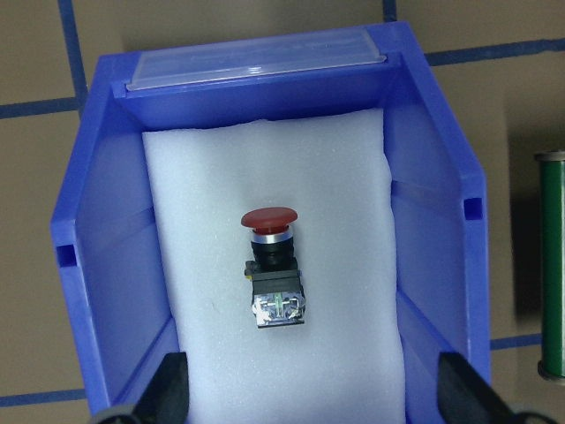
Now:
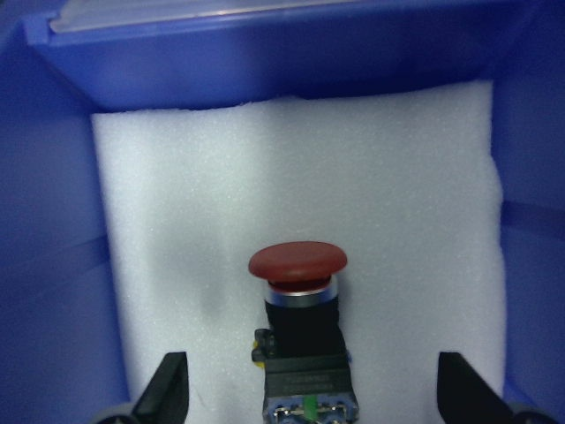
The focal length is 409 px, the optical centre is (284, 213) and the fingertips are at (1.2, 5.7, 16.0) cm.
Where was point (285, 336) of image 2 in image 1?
[263, 260]
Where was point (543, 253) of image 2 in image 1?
[415, 212]
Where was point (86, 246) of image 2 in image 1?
[141, 214]
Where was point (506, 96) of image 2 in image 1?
[388, 119]
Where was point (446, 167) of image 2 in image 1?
[357, 160]
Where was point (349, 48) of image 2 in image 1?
[296, 94]
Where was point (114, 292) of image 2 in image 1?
[159, 242]
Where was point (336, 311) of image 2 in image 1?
[292, 246]
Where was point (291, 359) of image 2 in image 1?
[267, 273]
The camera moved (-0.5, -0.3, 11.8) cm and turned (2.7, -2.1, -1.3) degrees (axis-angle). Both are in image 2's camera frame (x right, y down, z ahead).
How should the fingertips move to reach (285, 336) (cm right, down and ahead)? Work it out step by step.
In image 1: (263, 260)
Lens distortion: small
With the camera's turn undone = (263, 260) rotated by (-2.7, 2.1, 1.3) degrees = (277, 279)
Shift in y = 279 - 336 = -57 px
Pixels from centre = 279 - 213 = 66 px
Depth = (focal length * move down - pixels from centre * move ahead) / shift = (409 * (-0.3) - 66 * 11.8) / (-57) = (-122.7 - 778.8) / (-57) = -901.5 / (-57) = 15.8 cm
Right of the camera = (x - centre x) * depth / focal length = (285 - 284) * 15.8 / 409 = 0.0 cm
Down from the camera = (y - centre y) * depth / focal length = (336 - 213) * 15.8 / 409 = 4.8 cm
From the fingertips = (right, down, depth) - fingertips = (0.0, 4.8, 15.8) - (1.2, 5.7, 16.0) = (-1.2, -0.9, -0.2) cm
Would the fingertips close on that exact spot? maybe
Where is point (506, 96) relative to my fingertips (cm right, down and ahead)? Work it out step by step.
In image 1: (388, 119)
Lens distortion: small
With the camera's turn undone = (388, 119) rotated by (-2.7, 2.1, 1.3) degrees = (405, 141)
Shift in x = 405 - 506 = -101 px
Pixels from centre = 405 - 284 = 121 px
Depth = (focal length * move right - pixels from centre * move ahead) / shift = (409 * (-0.5) - 121 * 11.8) / (-101) = (-204.5 - 1427.8) / (-101) = -1632.3 / (-101) = 16.2 cm
Right of the camera = (x - centre x) * depth / focal length = (506 - 284) * 16.2 / 409 = 8.8 cm
Down from the camera = (y - centre y) * depth / focal length = (96 - 213) * 16.2 / 409 = -4.6 cm
From the fingertips = (right, down, depth) - fingertips = (8.8, -4.6, 16.2) - (1.2, 5.7, 16.0) = (7.6, -10.3, 0.2) cm
Would the fingertips close on that exact spot? no
